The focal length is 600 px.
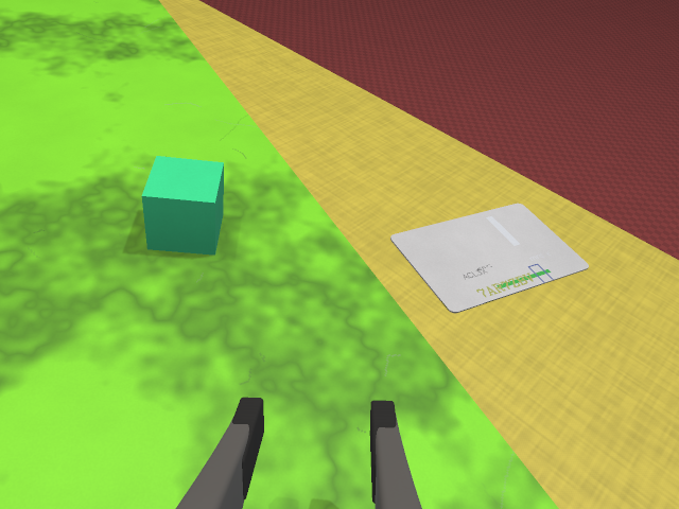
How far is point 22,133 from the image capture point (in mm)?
313

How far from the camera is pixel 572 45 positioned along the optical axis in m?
2.26

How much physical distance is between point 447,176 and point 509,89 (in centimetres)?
169.7

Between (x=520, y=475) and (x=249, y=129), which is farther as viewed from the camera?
(x=249, y=129)

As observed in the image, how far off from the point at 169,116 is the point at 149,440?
0.21 metres

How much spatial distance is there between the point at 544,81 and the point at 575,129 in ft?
1.00

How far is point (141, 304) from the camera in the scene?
0.24 m

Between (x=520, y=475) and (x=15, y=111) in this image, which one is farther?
(x=15, y=111)

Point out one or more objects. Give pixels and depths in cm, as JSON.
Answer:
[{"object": "card", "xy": [487, 256], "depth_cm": 29.2}, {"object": "block", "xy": [184, 205], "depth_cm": 24.6}]

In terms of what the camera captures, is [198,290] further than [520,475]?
Yes

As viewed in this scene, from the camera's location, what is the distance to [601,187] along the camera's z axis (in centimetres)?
154.5

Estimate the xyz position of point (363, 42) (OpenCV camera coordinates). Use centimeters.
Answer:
(8.0, -70.6, 201.0)

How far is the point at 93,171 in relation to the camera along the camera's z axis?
29.7cm

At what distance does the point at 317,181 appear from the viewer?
12.58 inches

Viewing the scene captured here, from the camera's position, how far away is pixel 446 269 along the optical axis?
28.0 centimetres

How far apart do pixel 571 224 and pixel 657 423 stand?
121 mm

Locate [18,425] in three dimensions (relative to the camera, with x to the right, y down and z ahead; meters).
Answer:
(-0.104, 0.055, 0.195)

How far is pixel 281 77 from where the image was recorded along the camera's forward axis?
400mm
